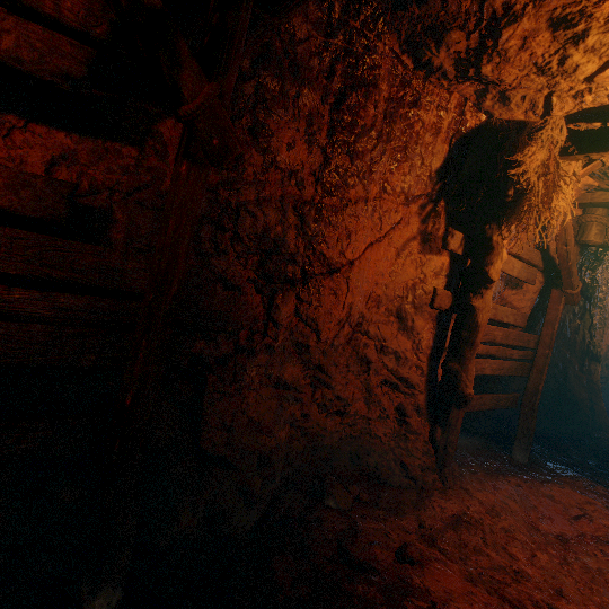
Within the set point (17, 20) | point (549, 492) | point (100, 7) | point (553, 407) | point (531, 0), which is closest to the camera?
point (17, 20)

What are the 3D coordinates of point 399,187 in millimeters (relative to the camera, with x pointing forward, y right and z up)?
(3982, 1062, 1310)

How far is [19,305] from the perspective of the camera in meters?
1.89

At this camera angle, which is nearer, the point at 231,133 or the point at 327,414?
the point at 231,133

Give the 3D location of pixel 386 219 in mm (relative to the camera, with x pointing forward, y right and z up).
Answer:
(4003, 912, 959)

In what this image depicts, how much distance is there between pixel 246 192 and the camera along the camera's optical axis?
2.81 m

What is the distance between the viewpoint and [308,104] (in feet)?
10.0

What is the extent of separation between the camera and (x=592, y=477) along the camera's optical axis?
20.8 feet

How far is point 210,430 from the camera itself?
300 centimetres

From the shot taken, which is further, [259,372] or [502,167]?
[502,167]

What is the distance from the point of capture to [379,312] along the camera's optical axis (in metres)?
4.21

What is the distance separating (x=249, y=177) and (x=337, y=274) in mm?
1243

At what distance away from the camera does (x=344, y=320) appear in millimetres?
3744

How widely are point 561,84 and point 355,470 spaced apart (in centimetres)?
459

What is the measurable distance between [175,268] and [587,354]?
9.89m

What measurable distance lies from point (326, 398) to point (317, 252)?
171 centimetres

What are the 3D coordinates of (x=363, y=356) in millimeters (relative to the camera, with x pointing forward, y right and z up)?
(4233, 684, -597)

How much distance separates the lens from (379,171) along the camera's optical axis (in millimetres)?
3724

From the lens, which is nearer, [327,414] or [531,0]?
[531,0]

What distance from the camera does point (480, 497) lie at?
175 inches

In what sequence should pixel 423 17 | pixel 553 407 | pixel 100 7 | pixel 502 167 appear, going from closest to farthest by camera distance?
pixel 100 7 → pixel 423 17 → pixel 502 167 → pixel 553 407

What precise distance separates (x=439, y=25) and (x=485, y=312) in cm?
294

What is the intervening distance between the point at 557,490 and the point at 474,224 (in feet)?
12.4
